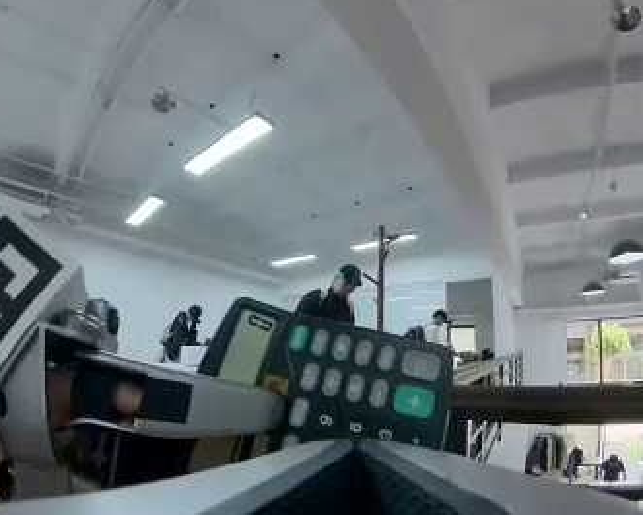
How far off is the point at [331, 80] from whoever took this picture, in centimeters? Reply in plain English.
The distance between the lens and the point at [331, 80] is 296.5cm.
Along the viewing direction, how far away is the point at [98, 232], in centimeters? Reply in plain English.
The z-distance from the camera to the point at [98, 232] is 514.3cm.
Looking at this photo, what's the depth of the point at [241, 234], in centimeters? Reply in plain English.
Looking through the camera, the point at [241, 234] is about 715.3cm away.
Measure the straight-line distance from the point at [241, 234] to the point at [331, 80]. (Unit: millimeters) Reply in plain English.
The distance separating the point at [241, 234] and the point at [331, 80] is roughly 4824mm.
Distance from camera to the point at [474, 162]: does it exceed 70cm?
yep
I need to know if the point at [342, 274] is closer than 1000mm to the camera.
nope
